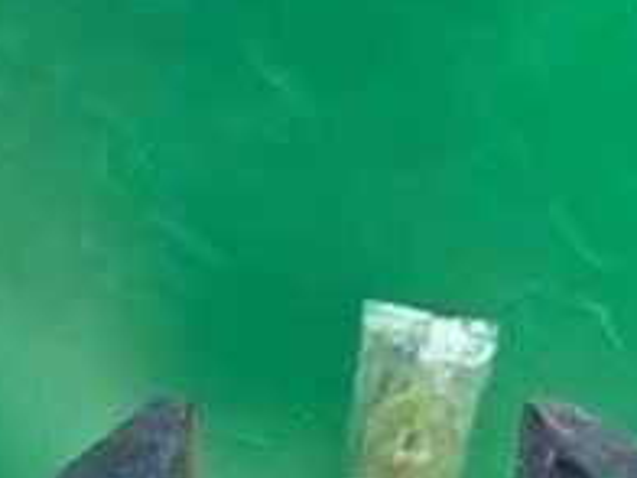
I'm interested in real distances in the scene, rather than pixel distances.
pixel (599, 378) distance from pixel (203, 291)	11.3 cm
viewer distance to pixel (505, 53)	29.9 cm
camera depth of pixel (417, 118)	29.8 cm
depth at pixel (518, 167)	29.8 cm
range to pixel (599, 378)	29.6 cm
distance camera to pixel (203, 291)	29.3 cm
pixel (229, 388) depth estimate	29.2 cm
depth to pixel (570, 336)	29.6 cm
